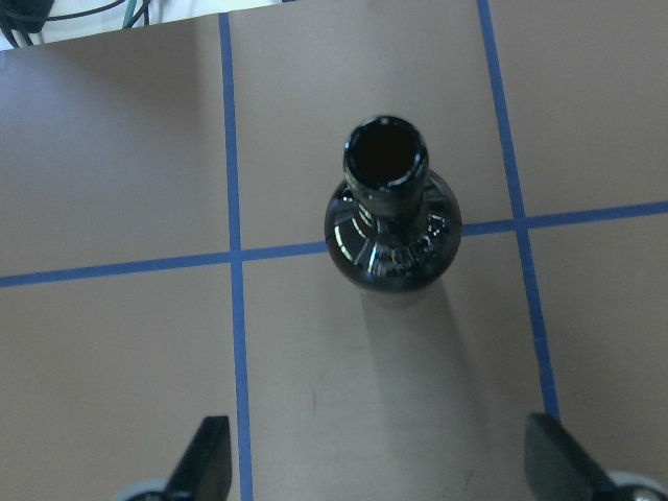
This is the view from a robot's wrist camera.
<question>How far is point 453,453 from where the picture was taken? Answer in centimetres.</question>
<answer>36.7 centimetres</answer>
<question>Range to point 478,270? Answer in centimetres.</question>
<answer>39.1 centimetres</answer>
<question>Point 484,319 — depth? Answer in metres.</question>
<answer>0.383 metres</answer>
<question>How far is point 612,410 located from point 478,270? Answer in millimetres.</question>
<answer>142 millimetres</answer>
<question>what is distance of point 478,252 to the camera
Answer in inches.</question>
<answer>15.5 inches</answer>
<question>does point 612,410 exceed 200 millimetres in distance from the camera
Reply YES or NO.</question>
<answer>YES</answer>
